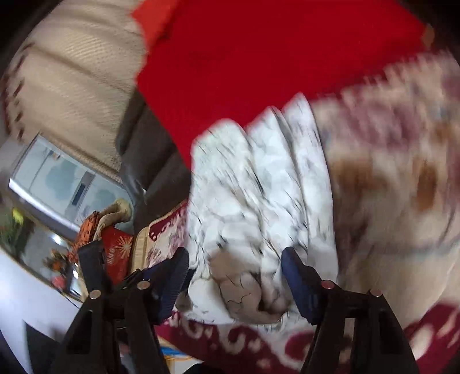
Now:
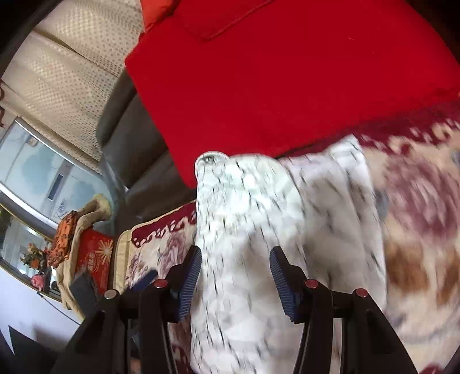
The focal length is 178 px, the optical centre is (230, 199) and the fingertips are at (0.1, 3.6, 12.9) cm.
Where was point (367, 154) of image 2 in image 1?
[315, 106]
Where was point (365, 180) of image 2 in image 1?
[309, 122]
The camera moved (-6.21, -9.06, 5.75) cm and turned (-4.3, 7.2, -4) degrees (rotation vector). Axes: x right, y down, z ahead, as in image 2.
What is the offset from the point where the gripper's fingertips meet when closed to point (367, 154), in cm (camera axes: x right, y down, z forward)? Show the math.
Match in image 1: (315, 106)
Lens distortion: too large to triangulate
Depth ≈ 18.4 cm
Right of the camera ≈ 18.9 cm
Down from the camera ≈ -6.1 cm
Offset = (right, down, depth) - fingertips = (18.9, -6.1, 18.4) - (0.1, 3.6, 12.9) = (18.8, -9.7, 5.5) cm
Between the fingers? no
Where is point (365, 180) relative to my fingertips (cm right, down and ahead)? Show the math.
Match in image 1: (309, 122)
Lens distortion: too large to triangulate
Depth ≈ 15.1 cm
Right of the camera ≈ 14.8 cm
Down from the camera ≈ -2.1 cm
Offset = (right, down, depth) - fingertips = (14.8, -2.1, 15.1) - (0.1, 3.6, 12.9) = (14.7, -5.7, 2.2) cm
Between the fingers? no
